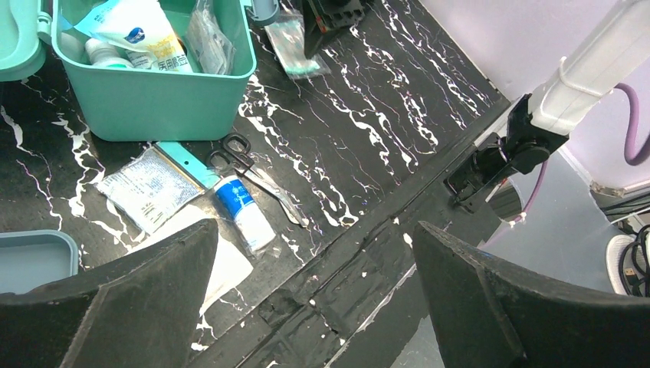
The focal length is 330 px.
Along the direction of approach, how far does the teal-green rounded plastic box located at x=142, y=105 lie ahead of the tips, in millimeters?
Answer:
174 mm
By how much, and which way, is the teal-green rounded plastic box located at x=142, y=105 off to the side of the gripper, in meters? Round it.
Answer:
0.16 m left
